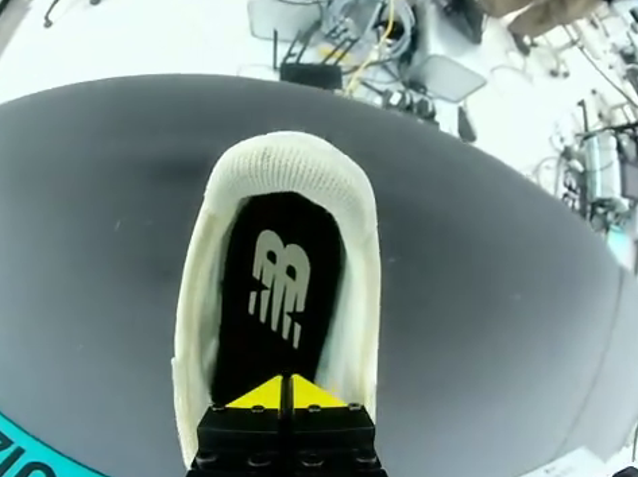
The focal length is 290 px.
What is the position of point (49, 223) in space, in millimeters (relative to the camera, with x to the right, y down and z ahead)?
(-216, -21, 153)

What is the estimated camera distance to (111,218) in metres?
0.163

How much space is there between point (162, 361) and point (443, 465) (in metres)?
0.292

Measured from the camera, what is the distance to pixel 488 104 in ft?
3.472

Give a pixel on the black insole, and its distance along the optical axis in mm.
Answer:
(277,290), 130 mm

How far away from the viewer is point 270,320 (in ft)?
0.425

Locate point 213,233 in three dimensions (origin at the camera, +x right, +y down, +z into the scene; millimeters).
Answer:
(-39, -2, 101)

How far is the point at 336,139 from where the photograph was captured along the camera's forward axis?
7.33 inches

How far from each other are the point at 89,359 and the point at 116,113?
0.650 ft

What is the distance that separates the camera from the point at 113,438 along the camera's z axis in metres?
0.160

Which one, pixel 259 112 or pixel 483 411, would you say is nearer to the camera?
pixel 259 112

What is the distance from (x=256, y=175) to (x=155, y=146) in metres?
0.126

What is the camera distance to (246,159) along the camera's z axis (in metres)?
0.092

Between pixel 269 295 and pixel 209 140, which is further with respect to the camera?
pixel 209 140

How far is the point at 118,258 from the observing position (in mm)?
164

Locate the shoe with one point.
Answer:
[363,290]

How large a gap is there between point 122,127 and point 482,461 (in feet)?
1.603

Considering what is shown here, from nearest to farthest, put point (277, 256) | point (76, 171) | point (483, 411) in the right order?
point (277, 256) < point (76, 171) < point (483, 411)

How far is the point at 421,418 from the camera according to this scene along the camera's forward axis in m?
0.200
